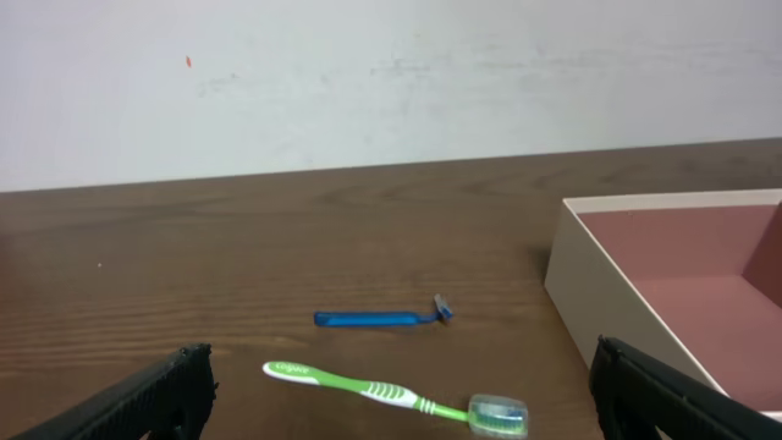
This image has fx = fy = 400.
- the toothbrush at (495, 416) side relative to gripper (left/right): Right.
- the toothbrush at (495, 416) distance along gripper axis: 9.7 cm.
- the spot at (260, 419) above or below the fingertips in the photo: Below.
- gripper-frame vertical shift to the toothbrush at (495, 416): 14.6 cm down.
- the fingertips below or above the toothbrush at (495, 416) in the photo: Above.
